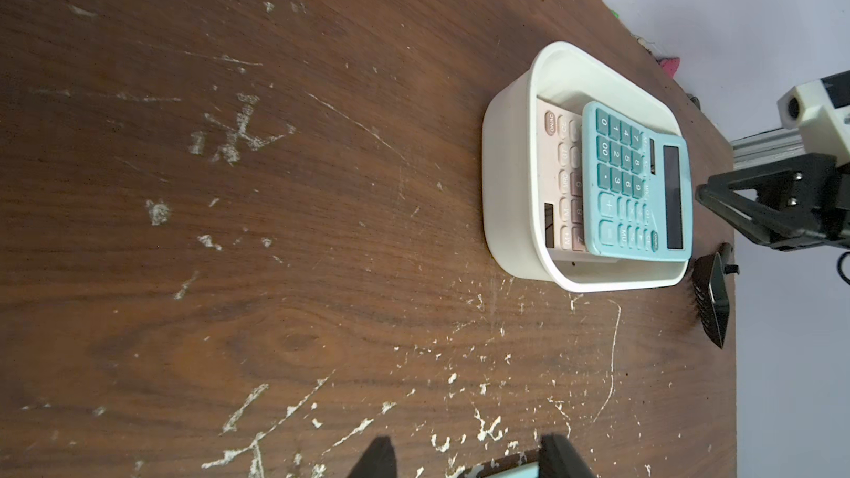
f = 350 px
Input: What distance lies between the white storage box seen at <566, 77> and the tips of the gripper, in centimeters? A rough figure will do.
Output: 26 cm.
Input: What distance lies between the teal calculator seen at <636, 167> and the tips of the gripper, in centimeters? A rough figure will do.
Output: 29 cm.
